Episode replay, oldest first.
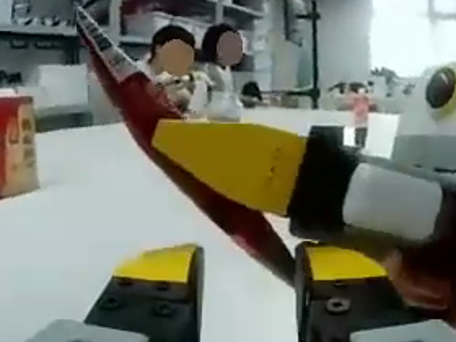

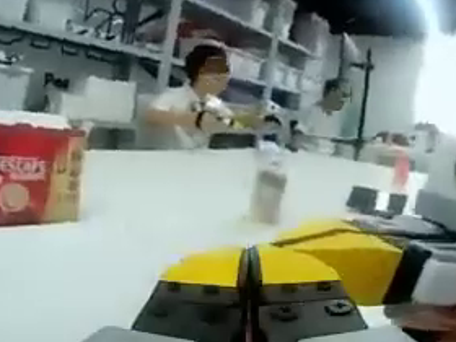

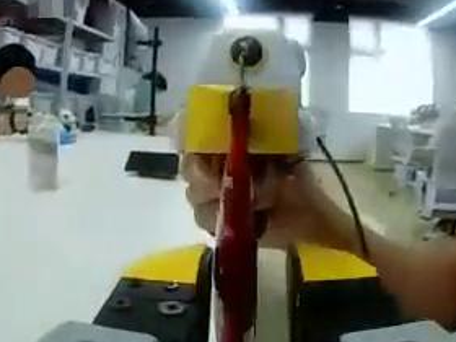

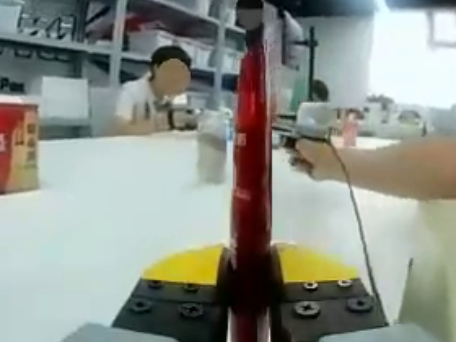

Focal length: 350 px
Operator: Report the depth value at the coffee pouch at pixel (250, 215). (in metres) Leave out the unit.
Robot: 0.10
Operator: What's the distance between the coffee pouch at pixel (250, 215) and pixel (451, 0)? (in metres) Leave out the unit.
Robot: 5.26
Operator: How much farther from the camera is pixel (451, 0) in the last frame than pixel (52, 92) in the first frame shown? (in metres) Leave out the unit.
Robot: 1.50
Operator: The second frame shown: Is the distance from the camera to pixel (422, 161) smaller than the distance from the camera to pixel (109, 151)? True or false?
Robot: False
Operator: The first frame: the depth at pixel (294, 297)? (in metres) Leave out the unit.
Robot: 0.31
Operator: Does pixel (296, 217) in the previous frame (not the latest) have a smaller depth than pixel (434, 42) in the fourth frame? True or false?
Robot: True
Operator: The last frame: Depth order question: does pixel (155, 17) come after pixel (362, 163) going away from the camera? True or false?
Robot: True
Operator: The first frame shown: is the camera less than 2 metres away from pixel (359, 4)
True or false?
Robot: False
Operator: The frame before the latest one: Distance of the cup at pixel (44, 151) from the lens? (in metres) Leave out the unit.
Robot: 0.70
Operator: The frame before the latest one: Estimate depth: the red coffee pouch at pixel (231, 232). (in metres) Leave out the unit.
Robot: 0.11
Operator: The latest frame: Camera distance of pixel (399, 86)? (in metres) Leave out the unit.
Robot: 4.39
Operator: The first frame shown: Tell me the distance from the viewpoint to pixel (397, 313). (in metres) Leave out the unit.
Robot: 0.07
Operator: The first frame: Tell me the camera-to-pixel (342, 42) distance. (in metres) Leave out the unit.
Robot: 4.58
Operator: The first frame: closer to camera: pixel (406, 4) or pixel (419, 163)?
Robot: pixel (419, 163)
